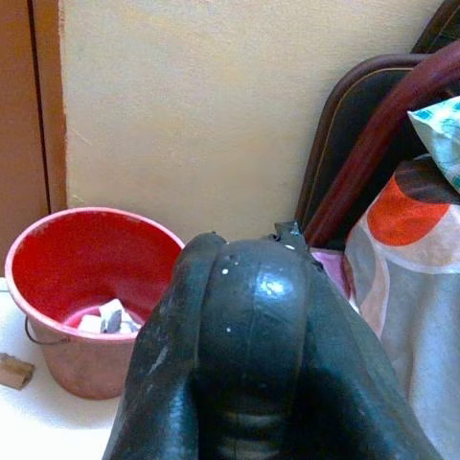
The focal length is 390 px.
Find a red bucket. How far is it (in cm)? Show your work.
Location: (82, 258)
Opposite edges: (47, 362), (114, 209)
Span in pixels = sqrt((114 - 47)^2 + (362 - 209)^2) = 167 px
Actual span: about 28.8 cm
Depth = focal length * actual span / span in pixels = 390 * 28.8 / 167 = 67.3 cm
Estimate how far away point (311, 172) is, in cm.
67.9
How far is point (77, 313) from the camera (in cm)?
79.3
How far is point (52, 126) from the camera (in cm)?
63.2
